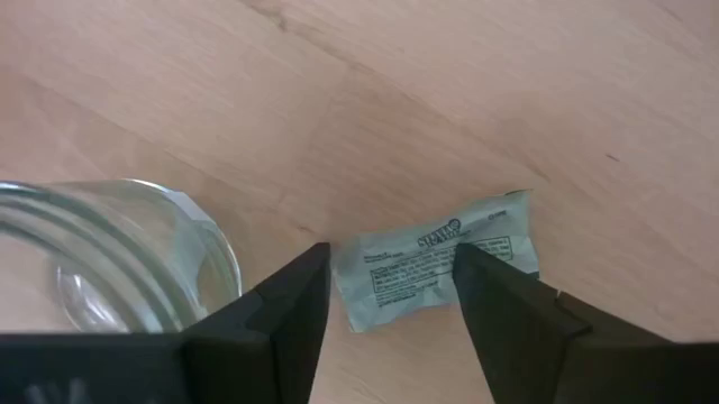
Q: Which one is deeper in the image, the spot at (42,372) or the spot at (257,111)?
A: spot at (257,111)
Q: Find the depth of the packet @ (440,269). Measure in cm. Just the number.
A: 10.3
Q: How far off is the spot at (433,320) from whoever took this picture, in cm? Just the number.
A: 10.6
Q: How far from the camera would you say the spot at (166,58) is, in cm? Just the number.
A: 9.2
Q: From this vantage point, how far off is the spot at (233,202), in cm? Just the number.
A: 9.9
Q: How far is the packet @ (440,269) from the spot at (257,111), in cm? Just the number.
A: 6.5
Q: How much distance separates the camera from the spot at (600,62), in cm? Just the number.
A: 9.1
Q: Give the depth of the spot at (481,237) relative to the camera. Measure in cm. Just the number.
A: 9.9
